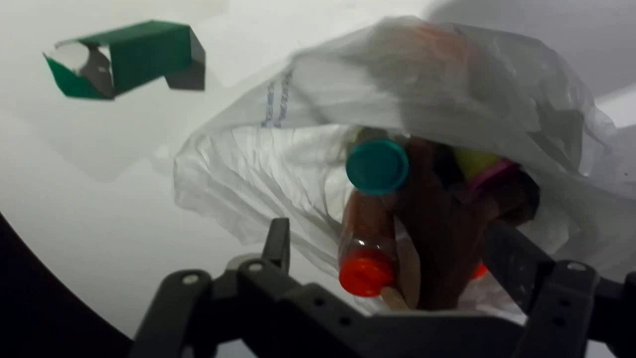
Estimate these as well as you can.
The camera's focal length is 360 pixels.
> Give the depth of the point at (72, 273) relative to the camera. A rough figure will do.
Roughly 20 in.
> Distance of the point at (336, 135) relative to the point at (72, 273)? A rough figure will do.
Roughly 17 in.
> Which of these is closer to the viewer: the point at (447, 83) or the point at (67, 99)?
The point at (447, 83).
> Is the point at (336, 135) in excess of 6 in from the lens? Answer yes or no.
Yes.
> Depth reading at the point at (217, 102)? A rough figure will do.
Roughly 14 in.
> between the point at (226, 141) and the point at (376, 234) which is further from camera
The point at (226, 141).
